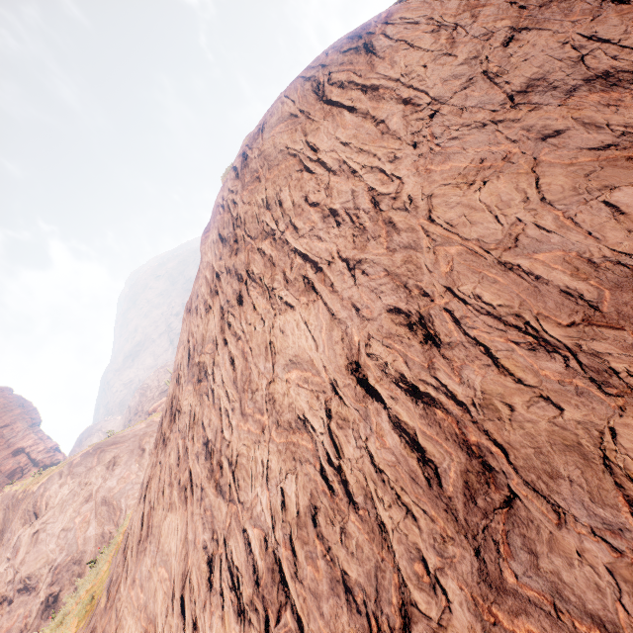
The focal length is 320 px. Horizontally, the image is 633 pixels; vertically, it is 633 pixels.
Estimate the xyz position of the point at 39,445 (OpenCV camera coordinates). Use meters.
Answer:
(-43.91, 20.43, 50.09)

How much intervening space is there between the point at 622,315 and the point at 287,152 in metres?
5.04

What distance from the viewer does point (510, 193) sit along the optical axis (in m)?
3.05

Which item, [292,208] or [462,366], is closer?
[462,366]

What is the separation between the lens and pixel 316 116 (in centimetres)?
514

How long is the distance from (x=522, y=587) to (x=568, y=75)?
449cm

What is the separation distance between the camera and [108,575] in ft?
26.9

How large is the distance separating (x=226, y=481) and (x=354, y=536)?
8.06 feet

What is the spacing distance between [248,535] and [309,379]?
2.08 meters

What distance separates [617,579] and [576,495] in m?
0.42

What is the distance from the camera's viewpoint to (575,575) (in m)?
1.92

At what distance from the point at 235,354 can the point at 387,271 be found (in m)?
3.17

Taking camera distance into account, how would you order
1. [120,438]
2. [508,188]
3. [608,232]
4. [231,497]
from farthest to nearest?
[120,438] > [231,497] > [508,188] > [608,232]

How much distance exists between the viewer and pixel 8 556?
20.6 metres

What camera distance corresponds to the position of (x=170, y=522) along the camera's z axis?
18.8 ft

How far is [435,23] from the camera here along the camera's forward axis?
13.7 ft

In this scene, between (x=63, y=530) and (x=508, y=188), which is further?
(x=63, y=530)

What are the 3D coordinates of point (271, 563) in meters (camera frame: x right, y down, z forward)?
(-0.50, 2.73, 3.50)

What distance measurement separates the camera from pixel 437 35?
4086mm

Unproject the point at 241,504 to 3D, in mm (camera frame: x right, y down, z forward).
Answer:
(-996, 2514, 4223)

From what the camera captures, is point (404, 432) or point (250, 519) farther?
point (250, 519)

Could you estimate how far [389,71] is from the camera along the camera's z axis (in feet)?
14.4

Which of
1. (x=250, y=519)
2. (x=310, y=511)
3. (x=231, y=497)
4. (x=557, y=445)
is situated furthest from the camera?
(x=231, y=497)
